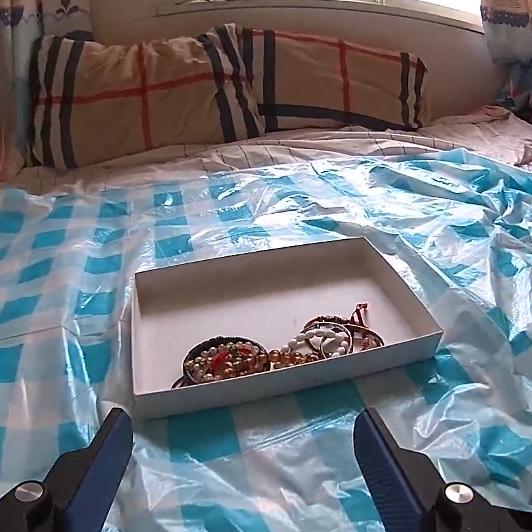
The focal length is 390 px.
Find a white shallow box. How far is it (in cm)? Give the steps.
Location: (259, 295)
Edges: (131, 347), (417, 297)
Apparent span = √((417 − 131)² + (347 − 297)²) = 290 px
Real span ≈ 30.6 cm
Depth = focal length × real span / apparent span = 390 × 30.6 / 290 = 41.2 cm
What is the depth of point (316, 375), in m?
0.328
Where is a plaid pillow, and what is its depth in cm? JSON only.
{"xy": [100, 100], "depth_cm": 84.9}
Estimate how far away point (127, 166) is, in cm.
90.6
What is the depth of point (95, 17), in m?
0.864
